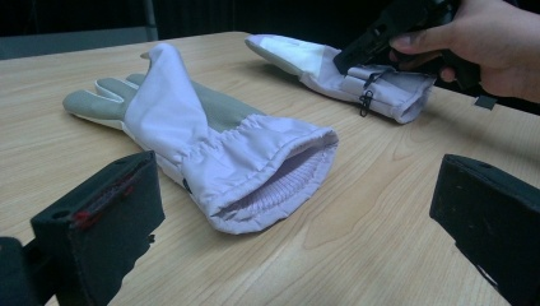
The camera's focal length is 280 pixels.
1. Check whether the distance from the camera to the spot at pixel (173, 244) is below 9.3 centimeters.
no
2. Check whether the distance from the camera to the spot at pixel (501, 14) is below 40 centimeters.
yes
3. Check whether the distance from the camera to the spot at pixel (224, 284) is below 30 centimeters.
yes
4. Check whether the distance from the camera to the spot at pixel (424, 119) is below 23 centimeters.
no
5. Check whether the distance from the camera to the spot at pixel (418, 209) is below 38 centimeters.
yes
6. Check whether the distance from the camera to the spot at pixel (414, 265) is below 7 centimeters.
no
